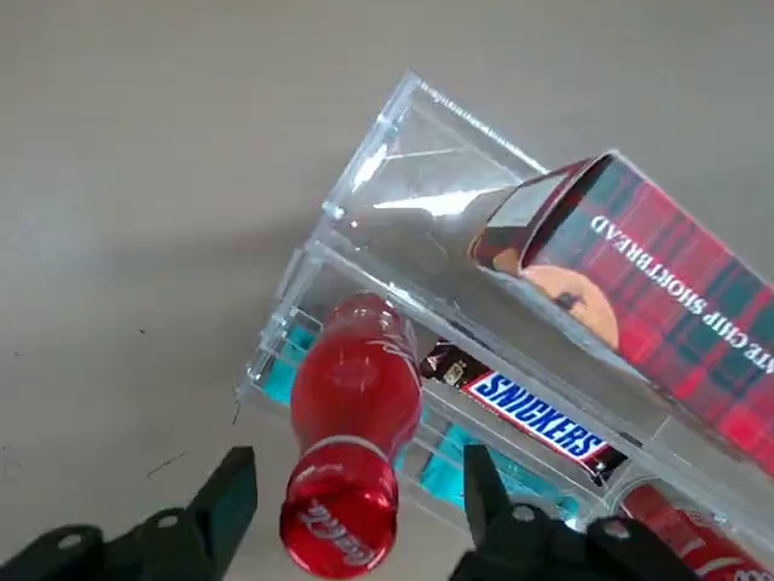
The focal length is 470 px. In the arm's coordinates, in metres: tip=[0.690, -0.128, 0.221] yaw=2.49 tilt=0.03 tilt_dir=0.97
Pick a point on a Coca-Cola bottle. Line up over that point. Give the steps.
Coca-Cola bottle: at (348, 430)
Going straight down, the gripper lands at: (362, 456)
Offset right in the picture: about -0.002 m
Offset up in the picture: about 0.020 m
Picture right, in the arm's axes = (cos(yaw), sin(yaw)) = (cos(2.49), sin(2.49)) = (-0.795, 0.606)
Picture up, in the arm's axes = (-sin(yaw), cos(yaw)) = (-0.606, -0.795)
Move = offset right * picture right + offset up * picture up = -0.002 * (-0.795, 0.606) + 0.020 * (-0.606, -0.795) = (-0.011, -0.017) m
New position = tip + move = (0.690, -0.128) + (-0.011, -0.017) = (0.679, -0.145) m
Distance to move = sqrt((-0.011)^2 + (-0.017)^2) = 0.02025 m
Lined up before the move (within 0.02 m)? 0.02025 >= 0.02, so no
